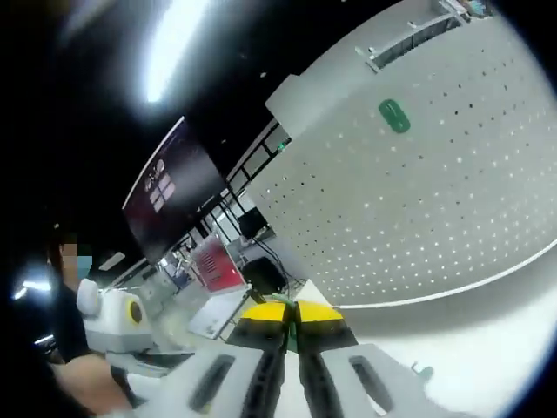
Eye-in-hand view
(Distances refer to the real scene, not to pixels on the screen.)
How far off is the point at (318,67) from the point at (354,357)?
Approximately 311.3 centimeters.
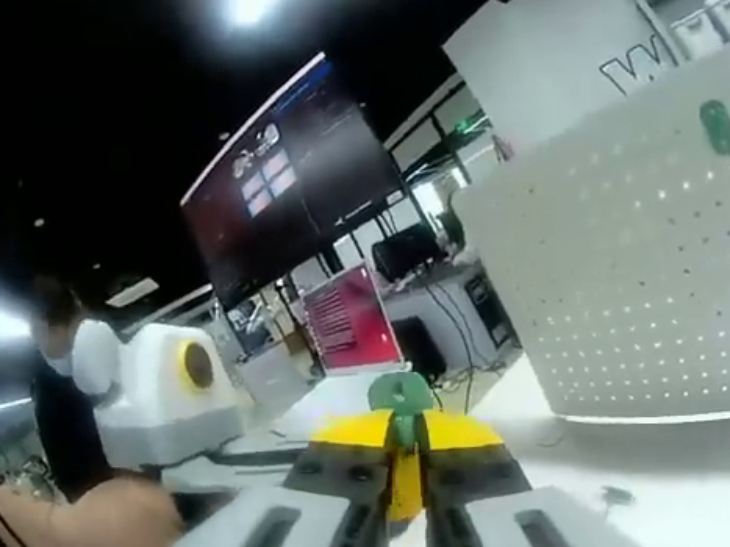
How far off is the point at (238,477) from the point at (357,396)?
Approximately 61.1 centimeters.
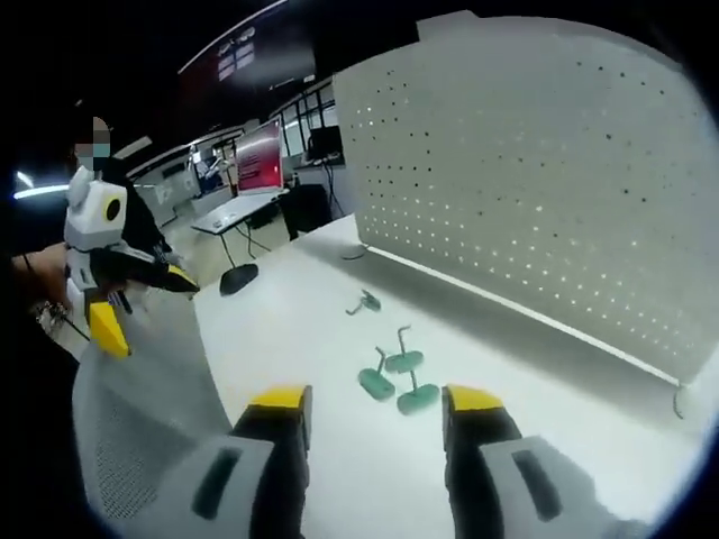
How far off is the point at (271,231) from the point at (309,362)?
Approximately 309.7 centimeters.
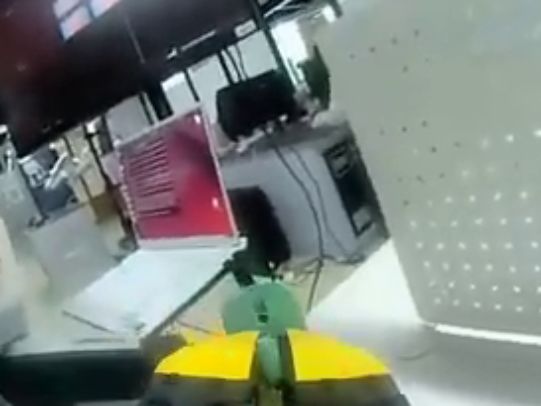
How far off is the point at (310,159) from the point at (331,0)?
Approximately 219.2 centimeters.
